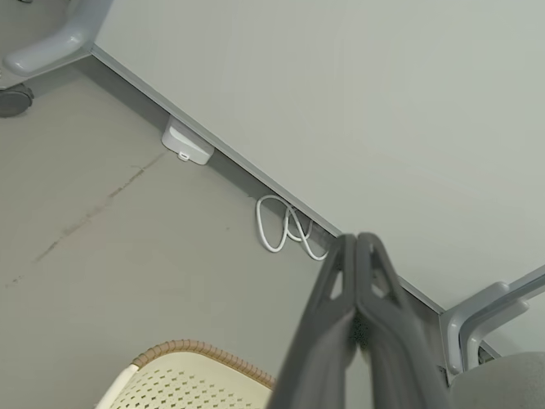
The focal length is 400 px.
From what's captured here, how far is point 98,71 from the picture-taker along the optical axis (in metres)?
0.849

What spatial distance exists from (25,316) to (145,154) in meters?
0.350

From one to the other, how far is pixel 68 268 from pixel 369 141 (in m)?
0.500

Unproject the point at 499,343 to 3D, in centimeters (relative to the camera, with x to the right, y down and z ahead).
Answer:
(58.8, 36.8, 93.0)

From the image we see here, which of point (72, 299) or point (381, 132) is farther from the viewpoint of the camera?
point (381, 132)

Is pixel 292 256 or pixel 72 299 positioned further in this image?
pixel 292 256

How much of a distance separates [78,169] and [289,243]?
39.3 cm

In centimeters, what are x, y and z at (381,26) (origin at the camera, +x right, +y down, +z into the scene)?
(16.7, -27.8, 60.3)

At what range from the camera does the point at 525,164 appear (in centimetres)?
64.9

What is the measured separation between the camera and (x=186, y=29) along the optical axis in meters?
0.703

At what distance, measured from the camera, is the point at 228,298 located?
0.690m

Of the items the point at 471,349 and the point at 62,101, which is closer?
the point at 62,101

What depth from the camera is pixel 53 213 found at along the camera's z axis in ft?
2.049

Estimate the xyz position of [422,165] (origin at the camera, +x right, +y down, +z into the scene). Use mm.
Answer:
(279, -75, 712)

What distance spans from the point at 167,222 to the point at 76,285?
0.181 metres

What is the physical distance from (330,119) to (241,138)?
178 mm

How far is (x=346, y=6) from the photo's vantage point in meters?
0.604

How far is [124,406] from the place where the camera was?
0.485 metres

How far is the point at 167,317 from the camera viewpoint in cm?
61.7

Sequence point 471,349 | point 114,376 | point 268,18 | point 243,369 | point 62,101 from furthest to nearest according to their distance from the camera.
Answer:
point 471,349, point 62,101, point 268,18, point 114,376, point 243,369

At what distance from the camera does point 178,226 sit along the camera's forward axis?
73.0cm

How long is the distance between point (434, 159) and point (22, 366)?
0.660m

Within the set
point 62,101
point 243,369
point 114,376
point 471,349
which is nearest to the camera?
point 243,369
